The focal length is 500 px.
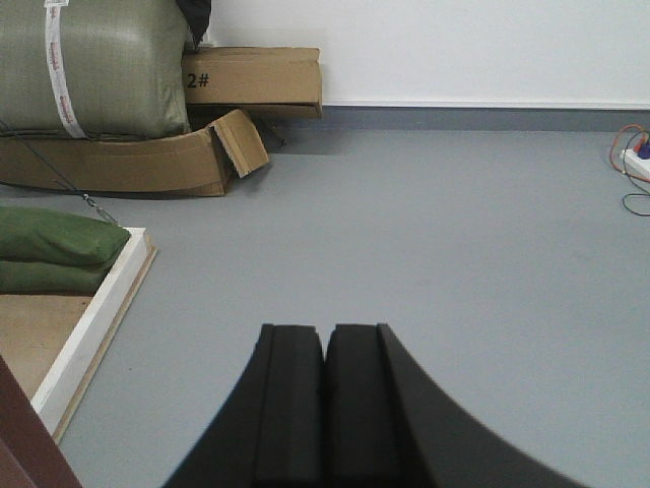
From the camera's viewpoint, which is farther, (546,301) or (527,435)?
(546,301)

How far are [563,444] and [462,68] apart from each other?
59.31 inches

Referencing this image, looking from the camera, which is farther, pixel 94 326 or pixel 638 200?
pixel 638 200

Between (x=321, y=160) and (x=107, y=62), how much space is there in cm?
85.1

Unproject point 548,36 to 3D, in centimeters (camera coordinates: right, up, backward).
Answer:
(87.9, 75.0, -197.1)

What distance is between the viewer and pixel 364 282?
4.844 feet

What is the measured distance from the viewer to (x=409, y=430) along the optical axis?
88 millimetres

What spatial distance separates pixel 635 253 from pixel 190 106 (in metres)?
1.600

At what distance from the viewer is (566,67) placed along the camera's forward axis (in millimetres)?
2047

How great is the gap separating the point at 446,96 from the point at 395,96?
215 millimetres

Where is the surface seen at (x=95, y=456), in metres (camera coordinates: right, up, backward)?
(-0.476, -0.480, -1.068)

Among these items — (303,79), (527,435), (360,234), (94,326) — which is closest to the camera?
(527,435)

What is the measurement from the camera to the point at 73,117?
1.625m

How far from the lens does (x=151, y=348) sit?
4.254 ft

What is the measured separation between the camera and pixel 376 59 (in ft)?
6.836

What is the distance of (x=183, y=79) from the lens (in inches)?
74.54

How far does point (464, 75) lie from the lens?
2098 mm

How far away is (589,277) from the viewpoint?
1.477 meters

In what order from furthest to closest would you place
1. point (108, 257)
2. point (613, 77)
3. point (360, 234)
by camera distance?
point (613, 77)
point (360, 234)
point (108, 257)

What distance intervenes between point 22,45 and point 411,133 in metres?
1.485

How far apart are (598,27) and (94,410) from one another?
211.8cm

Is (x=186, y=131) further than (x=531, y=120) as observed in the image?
No

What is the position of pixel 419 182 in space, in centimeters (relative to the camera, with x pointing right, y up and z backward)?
(36.8, 17.5, -190.9)
